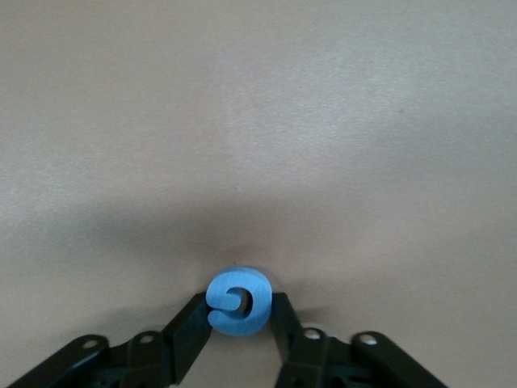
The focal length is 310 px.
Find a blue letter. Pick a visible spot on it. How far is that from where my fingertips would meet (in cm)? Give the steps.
Where the fingertips would meet: pixel (239, 309), depth ≈ 16.4 cm
Blue letter: pixel (238, 301), depth ≈ 14.4 cm
Ahead = object depth - fingertip depth = 14.4 - 16.4 = -2.0 cm
Right of the fingertips ≈ 0.1 cm
Down from the fingertips ≈ -1.0 cm
Straight-line distance = sqrt(ahead^2 + right^2 + down^2) = sqrt((-2.0)^2 + 0.1^2 + (-1.0)^2) = 2.2 cm
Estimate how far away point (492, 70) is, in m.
0.14
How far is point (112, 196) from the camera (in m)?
0.15
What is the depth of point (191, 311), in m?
0.14
